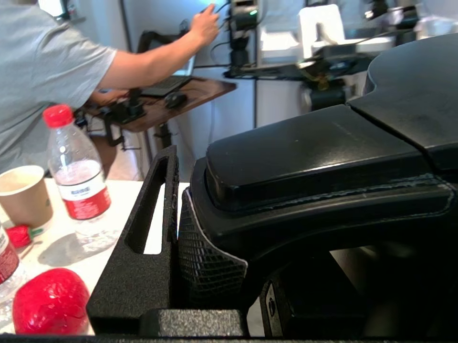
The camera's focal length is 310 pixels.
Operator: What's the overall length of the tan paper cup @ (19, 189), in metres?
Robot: 0.095 metres
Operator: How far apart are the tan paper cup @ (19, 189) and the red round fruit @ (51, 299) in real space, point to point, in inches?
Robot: 8.0 inches
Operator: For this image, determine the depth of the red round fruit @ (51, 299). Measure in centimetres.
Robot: 31.6 centimetres
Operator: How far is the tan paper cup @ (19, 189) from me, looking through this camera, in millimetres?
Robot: 452 millimetres
